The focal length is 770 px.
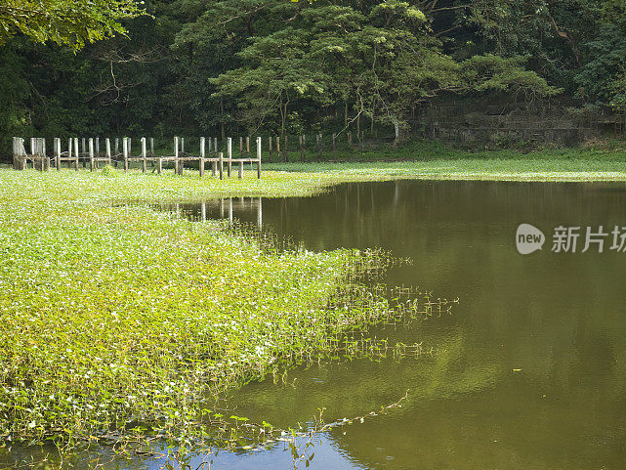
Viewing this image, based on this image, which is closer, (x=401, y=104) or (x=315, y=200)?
(x=315, y=200)

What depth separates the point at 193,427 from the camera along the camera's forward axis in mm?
5360

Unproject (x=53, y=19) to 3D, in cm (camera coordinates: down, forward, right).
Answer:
(-384, 1393, -462)

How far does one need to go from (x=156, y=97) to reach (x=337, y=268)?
37.3 meters

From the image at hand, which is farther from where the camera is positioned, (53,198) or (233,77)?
(233,77)

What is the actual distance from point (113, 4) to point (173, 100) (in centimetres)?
3081

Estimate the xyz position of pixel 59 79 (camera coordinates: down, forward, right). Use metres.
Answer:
(-8.78, 44.21, -14.34)

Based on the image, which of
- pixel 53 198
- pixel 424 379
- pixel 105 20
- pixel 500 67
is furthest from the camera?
pixel 500 67

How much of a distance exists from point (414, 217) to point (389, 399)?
1142 cm

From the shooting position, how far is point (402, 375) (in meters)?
6.61

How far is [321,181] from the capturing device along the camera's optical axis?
91.7 feet

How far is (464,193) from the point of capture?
22652mm

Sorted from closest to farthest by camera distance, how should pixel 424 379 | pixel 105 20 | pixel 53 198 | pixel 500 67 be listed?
pixel 424 379
pixel 105 20
pixel 53 198
pixel 500 67

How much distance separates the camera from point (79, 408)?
5323mm

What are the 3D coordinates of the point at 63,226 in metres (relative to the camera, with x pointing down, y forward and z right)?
(-0.14, 12.68, -4.04)

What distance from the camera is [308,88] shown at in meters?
39.1

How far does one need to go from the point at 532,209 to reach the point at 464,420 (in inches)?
530

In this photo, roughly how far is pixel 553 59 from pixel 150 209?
3141 cm

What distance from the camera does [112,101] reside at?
44751 millimetres

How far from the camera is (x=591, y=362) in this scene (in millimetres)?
6935

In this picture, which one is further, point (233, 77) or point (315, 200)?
point (233, 77)

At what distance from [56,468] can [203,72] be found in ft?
135

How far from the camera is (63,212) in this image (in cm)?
1534
